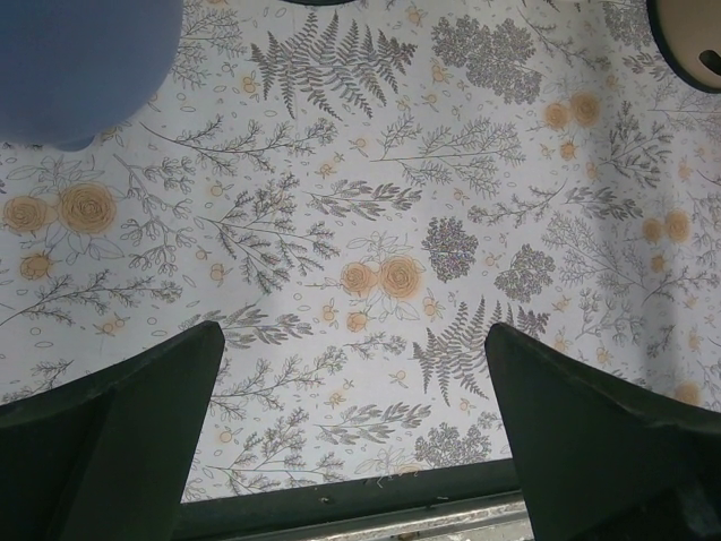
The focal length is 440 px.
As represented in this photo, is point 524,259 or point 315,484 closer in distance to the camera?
point 315,484

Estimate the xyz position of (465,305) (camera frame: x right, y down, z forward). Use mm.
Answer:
(103, 34, 427)

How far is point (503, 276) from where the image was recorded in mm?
441

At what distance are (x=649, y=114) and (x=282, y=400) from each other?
0.518 meters

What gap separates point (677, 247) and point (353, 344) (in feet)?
1.350

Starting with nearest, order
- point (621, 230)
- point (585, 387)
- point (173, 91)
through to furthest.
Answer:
point (585, 387) < point (173, 91) < point (621, 230)

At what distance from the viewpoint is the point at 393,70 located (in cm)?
41.6

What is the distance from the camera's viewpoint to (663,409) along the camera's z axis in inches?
2.97

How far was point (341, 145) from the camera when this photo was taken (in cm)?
39.8

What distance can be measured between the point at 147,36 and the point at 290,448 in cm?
31.7

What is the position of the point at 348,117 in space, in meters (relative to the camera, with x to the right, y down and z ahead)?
(-0.011, -0.139, 0.401)

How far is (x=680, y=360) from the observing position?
19.98 inches

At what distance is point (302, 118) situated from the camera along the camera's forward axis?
0.389 metres

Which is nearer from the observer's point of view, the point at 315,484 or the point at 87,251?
the point at 87,251

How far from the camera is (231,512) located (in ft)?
1.201

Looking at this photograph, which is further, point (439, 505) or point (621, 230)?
point (621, 230)

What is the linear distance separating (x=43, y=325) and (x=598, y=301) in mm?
518

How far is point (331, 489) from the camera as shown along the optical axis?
39.6cm

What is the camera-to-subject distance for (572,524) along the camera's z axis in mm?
90

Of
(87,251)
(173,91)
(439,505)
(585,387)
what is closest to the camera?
(585,387)

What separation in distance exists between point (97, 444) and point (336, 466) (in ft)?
1.100

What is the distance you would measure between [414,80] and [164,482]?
40.5 centimetres

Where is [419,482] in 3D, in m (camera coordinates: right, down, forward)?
(0.057, 0.204, 0.417)
